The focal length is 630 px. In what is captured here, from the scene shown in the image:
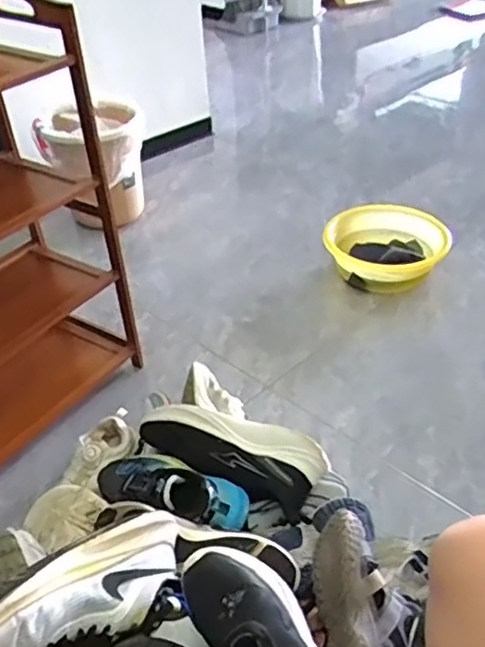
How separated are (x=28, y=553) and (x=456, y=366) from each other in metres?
0.874

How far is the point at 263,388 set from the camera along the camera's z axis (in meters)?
1.221

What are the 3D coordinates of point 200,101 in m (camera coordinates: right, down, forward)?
(-0.125, -0.680, 2.053)

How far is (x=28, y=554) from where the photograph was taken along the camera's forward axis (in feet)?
2.551

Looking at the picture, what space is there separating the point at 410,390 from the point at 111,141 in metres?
0.909

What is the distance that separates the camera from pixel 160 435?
94.3 centimetres

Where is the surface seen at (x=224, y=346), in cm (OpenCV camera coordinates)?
(-3.7, 5.0, 132.8)

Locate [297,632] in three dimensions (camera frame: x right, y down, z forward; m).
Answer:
(0.058, 0.323, 0.632)

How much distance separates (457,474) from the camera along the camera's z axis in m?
1.033

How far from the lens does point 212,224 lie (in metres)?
1.819

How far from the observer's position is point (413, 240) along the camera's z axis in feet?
5.003

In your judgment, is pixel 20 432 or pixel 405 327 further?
pixel 405 327

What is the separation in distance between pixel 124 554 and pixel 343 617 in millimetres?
266

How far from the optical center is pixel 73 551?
2.201 feet

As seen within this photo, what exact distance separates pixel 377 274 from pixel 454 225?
45.7cm

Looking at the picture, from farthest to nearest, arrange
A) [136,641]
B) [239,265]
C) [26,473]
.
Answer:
[239,265] → [26,473] → [136,641]

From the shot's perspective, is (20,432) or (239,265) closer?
(20,432)

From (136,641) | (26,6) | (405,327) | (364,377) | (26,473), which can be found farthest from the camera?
(405,327)

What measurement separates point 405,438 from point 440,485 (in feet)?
0.400

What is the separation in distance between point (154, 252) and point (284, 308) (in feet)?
1.445

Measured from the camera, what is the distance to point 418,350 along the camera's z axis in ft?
4.307

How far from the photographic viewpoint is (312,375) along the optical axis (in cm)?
125.0

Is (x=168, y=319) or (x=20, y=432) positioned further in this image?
(x=168, y=319)
